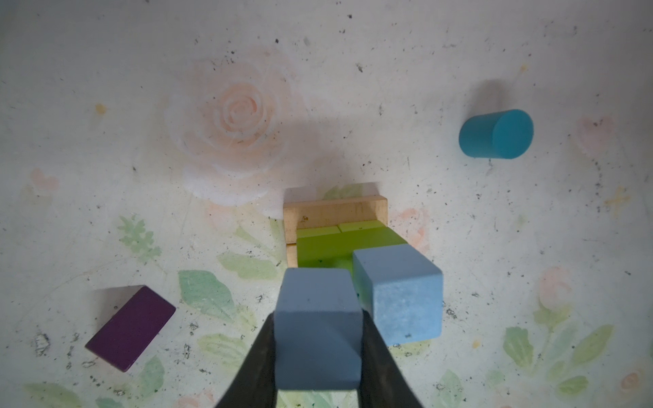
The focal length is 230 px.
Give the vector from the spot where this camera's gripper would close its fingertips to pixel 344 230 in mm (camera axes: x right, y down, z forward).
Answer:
(18, -30, 58)

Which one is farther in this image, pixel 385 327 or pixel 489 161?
pixel 489 161

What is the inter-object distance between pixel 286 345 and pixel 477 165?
188 mm

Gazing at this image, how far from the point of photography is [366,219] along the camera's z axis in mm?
164

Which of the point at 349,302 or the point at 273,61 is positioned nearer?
the point at 349,302

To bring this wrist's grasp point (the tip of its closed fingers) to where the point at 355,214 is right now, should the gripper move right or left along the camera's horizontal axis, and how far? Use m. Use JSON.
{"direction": "right", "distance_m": 0.027}

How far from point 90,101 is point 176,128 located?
0.05m

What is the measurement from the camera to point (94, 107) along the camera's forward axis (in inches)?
5.75

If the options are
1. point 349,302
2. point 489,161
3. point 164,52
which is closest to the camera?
point 349,302

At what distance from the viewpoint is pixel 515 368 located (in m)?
0.23

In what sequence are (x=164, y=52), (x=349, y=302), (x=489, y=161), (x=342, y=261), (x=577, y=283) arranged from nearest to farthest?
(x=349, y=302), (x=342, y=261), (x=164, y=52), (x=489, y=161), (x=577, y=283)

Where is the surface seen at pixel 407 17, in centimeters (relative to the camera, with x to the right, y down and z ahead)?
(6.1, -11.5, 15.8)

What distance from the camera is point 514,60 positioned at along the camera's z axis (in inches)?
6.75

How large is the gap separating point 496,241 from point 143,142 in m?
0.28

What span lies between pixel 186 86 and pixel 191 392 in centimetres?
22.4

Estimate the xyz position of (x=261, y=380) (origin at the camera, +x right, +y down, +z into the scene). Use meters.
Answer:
(-0.016, 0.049, 0.066)

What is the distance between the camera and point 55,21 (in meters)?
0.14

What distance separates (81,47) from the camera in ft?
0.46

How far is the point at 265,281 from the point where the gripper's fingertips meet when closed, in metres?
0.10

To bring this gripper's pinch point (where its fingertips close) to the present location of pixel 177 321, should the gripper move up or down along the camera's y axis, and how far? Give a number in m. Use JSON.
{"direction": "down", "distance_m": 0.039}

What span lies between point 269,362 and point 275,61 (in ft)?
0.51

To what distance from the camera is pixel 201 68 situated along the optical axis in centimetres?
14.9

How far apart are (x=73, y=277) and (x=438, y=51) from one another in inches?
11.86

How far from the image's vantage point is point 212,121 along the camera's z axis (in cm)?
15.6

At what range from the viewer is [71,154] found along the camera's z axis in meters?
0.15

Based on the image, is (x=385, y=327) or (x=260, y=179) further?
(x=260, y=179)

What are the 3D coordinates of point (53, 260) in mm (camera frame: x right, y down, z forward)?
(-184, 42, 160)
